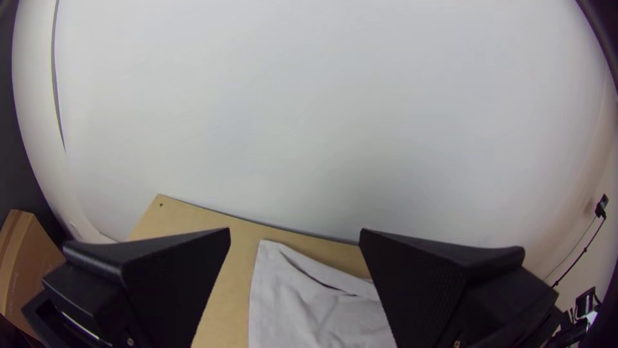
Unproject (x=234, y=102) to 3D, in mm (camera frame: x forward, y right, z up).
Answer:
(320, -92, 114)

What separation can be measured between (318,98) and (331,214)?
0.233 metres

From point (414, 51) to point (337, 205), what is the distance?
31.0 centimetres

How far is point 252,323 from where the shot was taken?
0.281m

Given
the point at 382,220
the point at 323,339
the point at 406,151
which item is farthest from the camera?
the point at 382,220

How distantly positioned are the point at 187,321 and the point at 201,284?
0.056ft

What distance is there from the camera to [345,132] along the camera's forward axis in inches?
13.41

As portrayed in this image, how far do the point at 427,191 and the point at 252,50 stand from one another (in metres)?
0.411

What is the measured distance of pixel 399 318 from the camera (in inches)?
2.55

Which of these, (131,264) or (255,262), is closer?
(131,264)

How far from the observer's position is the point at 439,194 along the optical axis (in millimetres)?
402

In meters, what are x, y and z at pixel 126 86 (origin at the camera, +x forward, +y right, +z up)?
(0.298, -0.311, 0.167)

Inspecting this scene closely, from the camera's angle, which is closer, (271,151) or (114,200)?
(271,151)

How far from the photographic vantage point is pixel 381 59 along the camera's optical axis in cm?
27.0

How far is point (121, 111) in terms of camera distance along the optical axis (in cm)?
32.7

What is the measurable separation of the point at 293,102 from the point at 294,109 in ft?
0.037

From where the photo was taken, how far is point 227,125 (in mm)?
343

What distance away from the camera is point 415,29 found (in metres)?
0.235

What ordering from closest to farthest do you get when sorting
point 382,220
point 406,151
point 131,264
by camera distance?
point 131,264 < point 406,151 < point 382,220

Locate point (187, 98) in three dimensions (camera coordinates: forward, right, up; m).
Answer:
(0.316, -0.175, 0.127)

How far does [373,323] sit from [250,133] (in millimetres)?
395

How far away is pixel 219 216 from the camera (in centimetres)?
43.5
